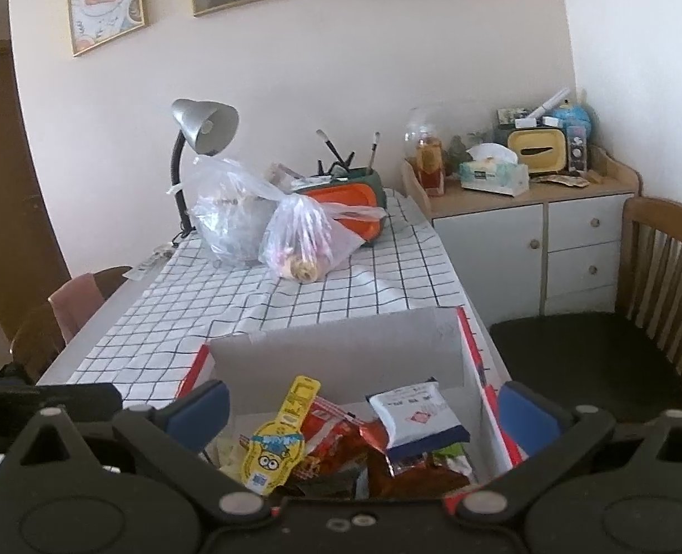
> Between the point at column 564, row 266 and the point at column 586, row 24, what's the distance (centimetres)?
~74 centimetres.
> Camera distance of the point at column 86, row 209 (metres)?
~1.25 metres.
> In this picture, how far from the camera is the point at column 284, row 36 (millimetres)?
~1045 millimetres.
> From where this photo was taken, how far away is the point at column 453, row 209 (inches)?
~37 inches.
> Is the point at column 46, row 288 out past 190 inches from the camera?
No.
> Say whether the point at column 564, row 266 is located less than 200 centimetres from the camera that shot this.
Yes.
